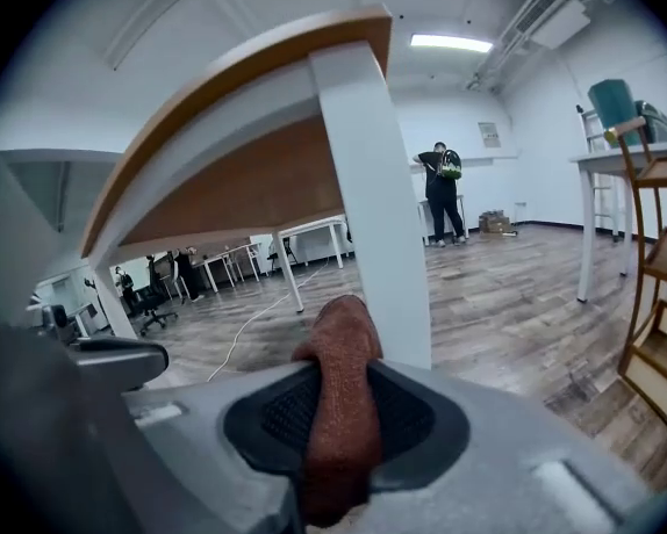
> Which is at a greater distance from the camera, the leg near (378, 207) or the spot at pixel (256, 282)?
spot at pixel (256, 282)
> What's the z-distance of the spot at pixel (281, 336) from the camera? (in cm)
111.1
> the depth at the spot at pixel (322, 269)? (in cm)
284.0
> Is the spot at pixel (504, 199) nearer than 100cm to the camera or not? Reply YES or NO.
NO
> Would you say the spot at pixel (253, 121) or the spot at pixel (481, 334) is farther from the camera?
spot at pixel (481, 334)
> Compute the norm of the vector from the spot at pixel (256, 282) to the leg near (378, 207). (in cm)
354.0
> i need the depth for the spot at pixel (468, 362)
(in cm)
49.6
